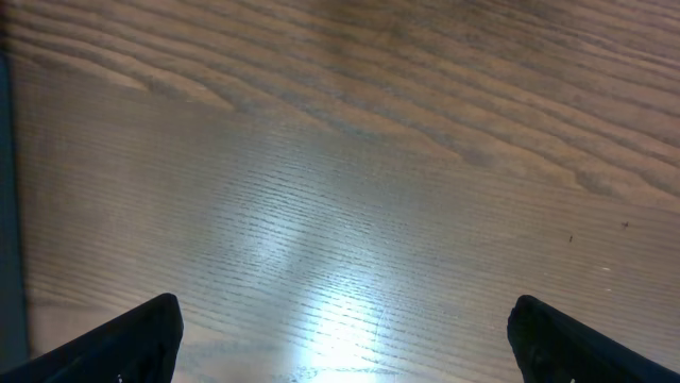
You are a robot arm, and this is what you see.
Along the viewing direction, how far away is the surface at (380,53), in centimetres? ~22.2 cm
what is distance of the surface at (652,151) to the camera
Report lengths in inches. ~9.0 in
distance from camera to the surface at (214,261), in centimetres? ~26.5 cm
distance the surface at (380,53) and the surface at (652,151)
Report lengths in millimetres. ~195 mm
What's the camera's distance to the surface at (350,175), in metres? ~0.243 m
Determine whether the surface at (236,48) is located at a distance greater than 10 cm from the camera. yes
